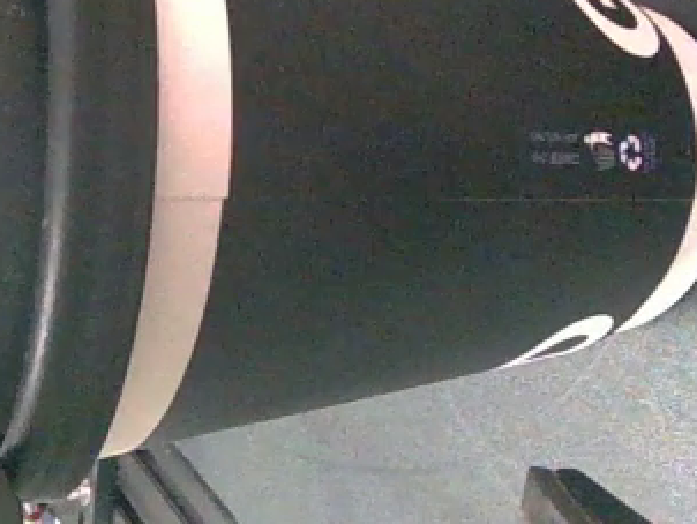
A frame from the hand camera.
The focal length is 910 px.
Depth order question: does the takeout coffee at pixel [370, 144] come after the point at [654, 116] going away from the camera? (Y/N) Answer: N
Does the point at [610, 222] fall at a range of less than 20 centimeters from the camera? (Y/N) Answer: Y
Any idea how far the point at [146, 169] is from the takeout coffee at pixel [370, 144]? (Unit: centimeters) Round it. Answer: 3 centimeters
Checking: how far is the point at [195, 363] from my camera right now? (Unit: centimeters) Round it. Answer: 9 centimeters
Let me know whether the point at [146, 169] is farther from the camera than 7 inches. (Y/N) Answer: N
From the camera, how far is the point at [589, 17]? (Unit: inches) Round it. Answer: 5 inches
